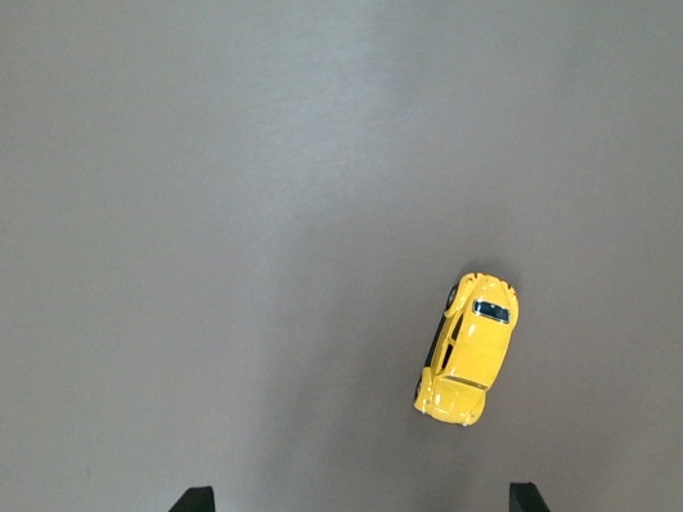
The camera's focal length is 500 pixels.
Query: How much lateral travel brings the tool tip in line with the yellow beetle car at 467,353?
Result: Probably 58 mm to the right.
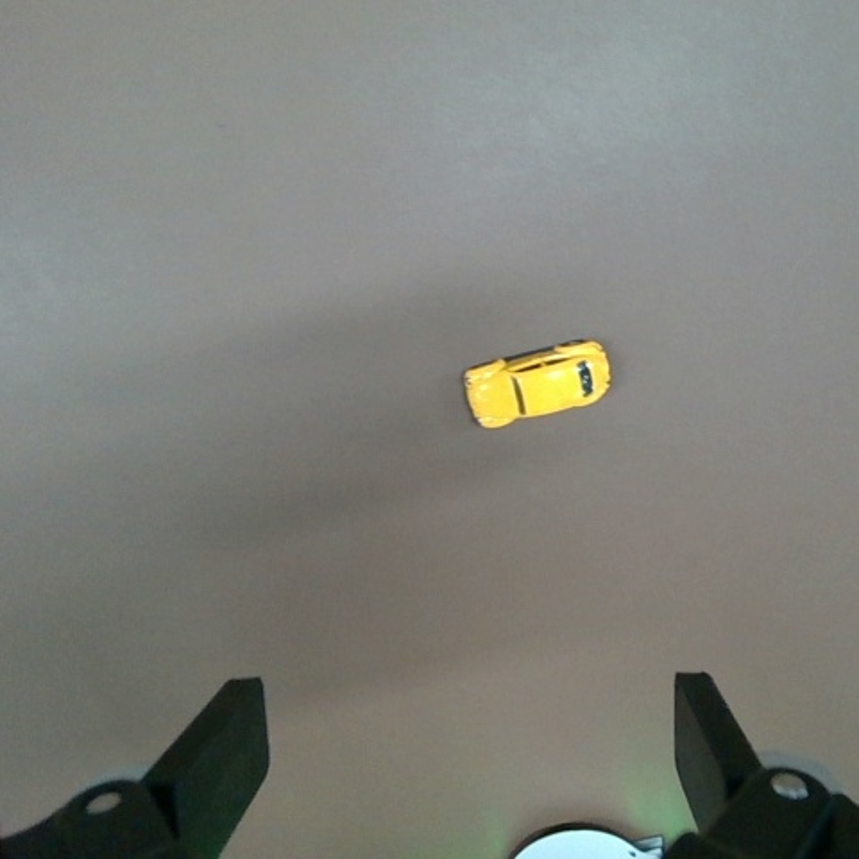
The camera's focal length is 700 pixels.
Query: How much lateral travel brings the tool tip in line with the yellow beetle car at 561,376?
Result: Probably 44 mm to the right.
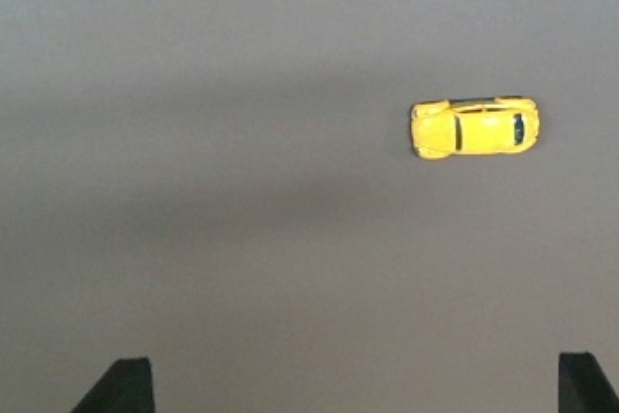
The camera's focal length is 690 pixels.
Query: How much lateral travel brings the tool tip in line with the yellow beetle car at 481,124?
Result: Probably 77 mm to the right.
